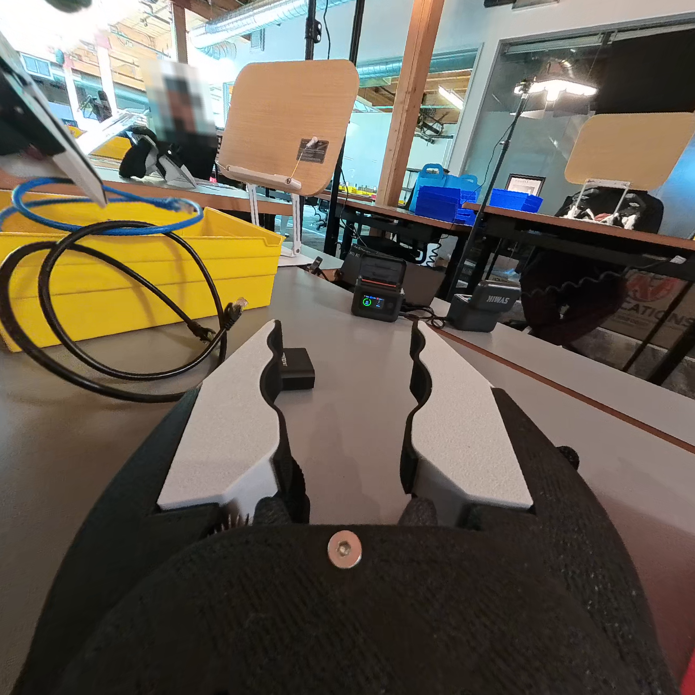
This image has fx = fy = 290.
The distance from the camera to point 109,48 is 14.5 feet.
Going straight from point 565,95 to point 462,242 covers 2.7 feet.
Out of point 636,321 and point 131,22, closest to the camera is point 636,321.
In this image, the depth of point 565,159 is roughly 9.6 feet.
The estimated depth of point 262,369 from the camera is 0.3 feet.
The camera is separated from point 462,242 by 6.4 feet.
